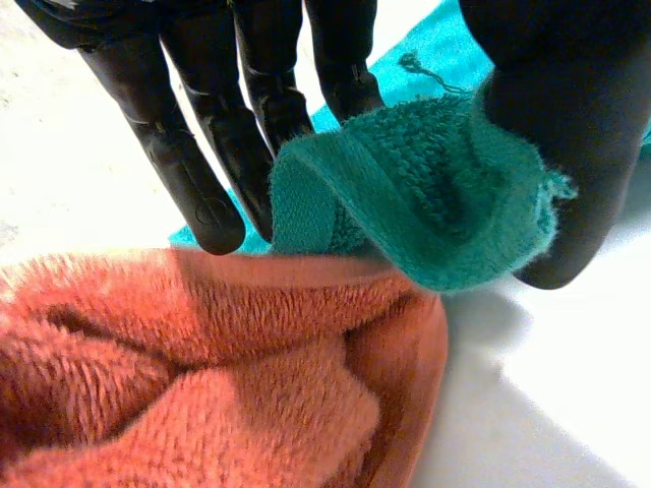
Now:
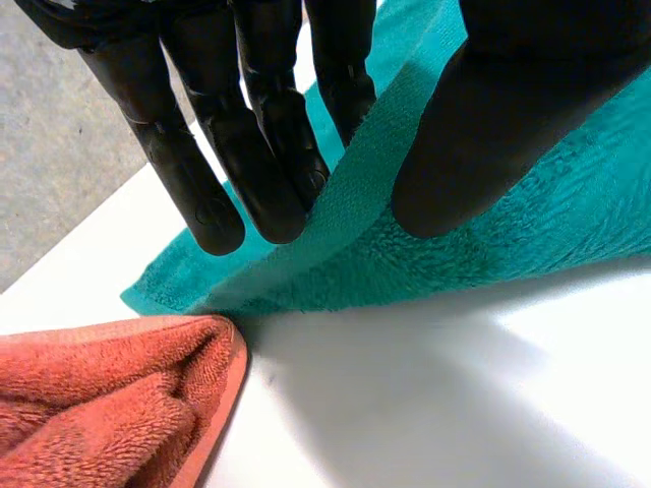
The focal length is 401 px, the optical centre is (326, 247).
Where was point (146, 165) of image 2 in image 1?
hidden
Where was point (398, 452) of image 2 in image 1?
out of view
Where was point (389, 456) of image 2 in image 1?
out of view
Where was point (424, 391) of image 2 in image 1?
out of view
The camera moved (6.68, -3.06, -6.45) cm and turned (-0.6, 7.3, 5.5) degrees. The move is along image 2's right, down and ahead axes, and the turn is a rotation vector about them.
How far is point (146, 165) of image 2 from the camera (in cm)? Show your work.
Same point in image 1: hidden, so can't triangulate
Estimated depth ≈ 67.5 cm
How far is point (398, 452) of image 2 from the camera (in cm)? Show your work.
Same point in image 1: out of view, so can't triangulate
Estimated depth ≈ 14.4 cm
